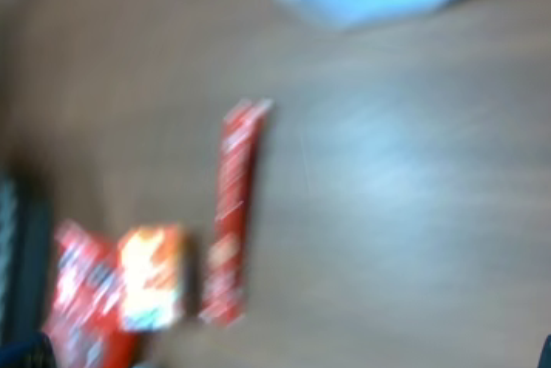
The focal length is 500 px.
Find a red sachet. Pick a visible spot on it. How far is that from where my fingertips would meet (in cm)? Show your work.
Where the fingertips would meet: at (295, 358), depth ≈ 9.5 cm
Red sachet: at (247, 115), depth ≈ 36.5 cm
Forward = object depth - fingertip depth = 36.5 - 9.5 = 27.0 cm
Right of the fingertips ≈ -3.5 cm
Down from the fingertips ≈ -7.8 cm
Straight-line distance = √(forward² + right² + down²) = √(27.0² + (-3.5)² + (-7.8)²) = 28.3 cm
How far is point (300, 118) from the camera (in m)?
0.34
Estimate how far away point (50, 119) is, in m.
0.65
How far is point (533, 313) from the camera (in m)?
0.23
